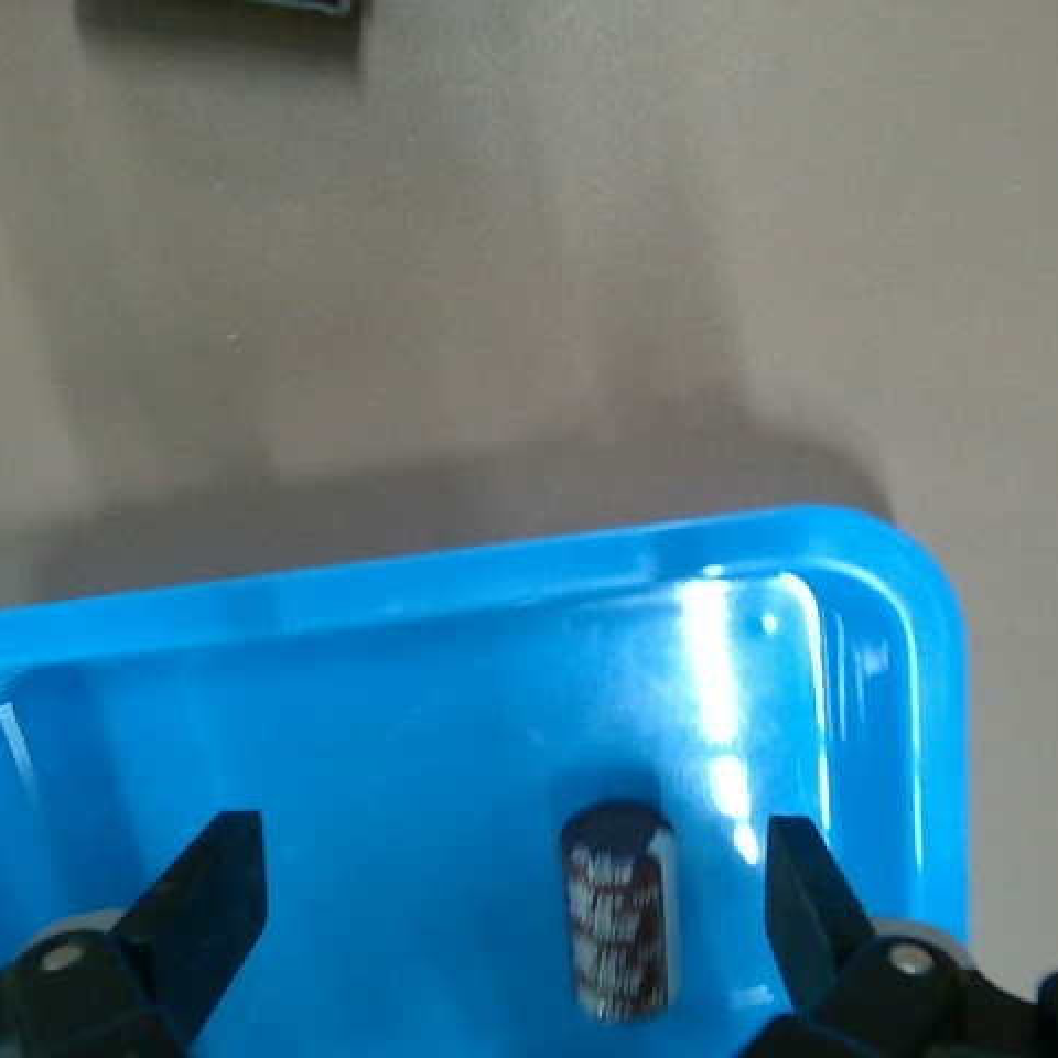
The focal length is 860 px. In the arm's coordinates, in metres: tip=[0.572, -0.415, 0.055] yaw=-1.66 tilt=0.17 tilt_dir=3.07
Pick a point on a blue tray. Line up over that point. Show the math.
Blue tray: pixel (417, 715)
Spot straight below the gripper: (528, 715)
Offset right in the picture ≈ -0.028 m
Offset up in the picture ≈ 0.000 m
Picture right, in the arm's axes = (cos(yaw), sin(yaw)) = (cos(-1.66), sin(-1.66)) = (-0.089, -0.996)
Picture up, in the arm's axes = (-sin(yaw), cos(yaw)) = (0.996, -0.089)
Move = offset right · picture right + offset up · picture up = -0.028 · (-0.089, -0.996) + 0.000 · (0.996, -0.089) = (0.002, 0.028) m
Target = tip + move = (0.572, -0.415) + (0.002, 0.028) = (0.574, -0.387) m
Length of the move = √(0.002² + 0.028²) = 0.028 m
Lined up to begin with (within 0.02 m)? 0.028 ≥ 0.02, so no
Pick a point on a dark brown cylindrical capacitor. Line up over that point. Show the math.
Dark brown cylindrical capacitor: pixel (618, 847)
Spot straight below the gripper: (528, 715)
Offset right in the picture ≈ 0.022 m
Offset up in the picture ≈ -0.026 m
Picture right, in the arm's axes = (cos(yaw), sin(yaw)) = (cos(-1.66), sin(-1.66)) = (-0.089, -0.996)
Picture up, in the arm's axes = (-sin(yaw), cos(yaw)) = (0.996, -0.089)
Move = offset right · picture right + offset up · picture up = 0.022 · (-0.089, -0.996) + (-0.026) · (0.996, -0.089) = (-0.028, -0.020) m
Target = tip + move = (0.572, -0.415) + (-0.028, -0.020) = (0.544, -0.435) m
Length of the move = √((-0.028)² + (-0.020)²) = 0.034 m
Lined up to begin with (within 0.02 m)? 0.034 ≥ 0.02, so no
